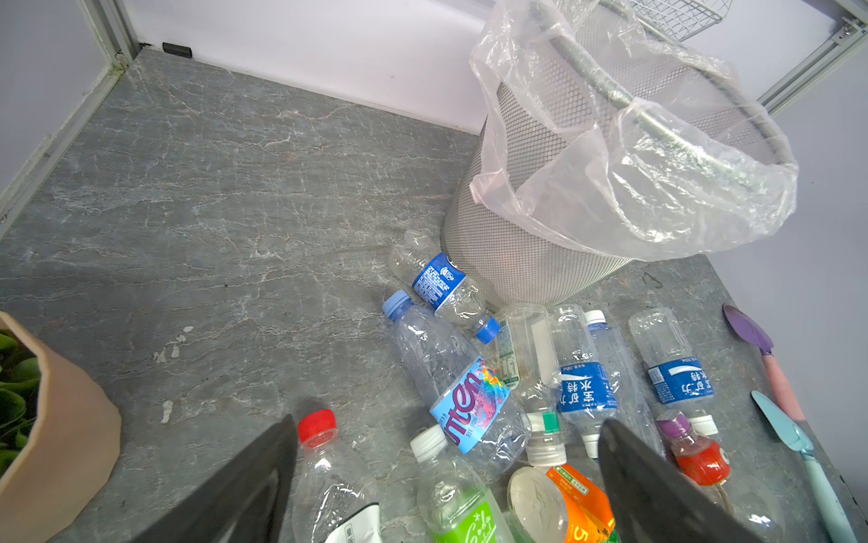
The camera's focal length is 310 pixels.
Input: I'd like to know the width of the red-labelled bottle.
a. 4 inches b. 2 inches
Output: b
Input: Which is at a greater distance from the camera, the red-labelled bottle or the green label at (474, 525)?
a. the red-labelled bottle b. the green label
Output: a
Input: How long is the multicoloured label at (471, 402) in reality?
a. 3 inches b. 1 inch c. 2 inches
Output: a
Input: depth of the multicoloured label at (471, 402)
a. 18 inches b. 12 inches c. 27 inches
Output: b
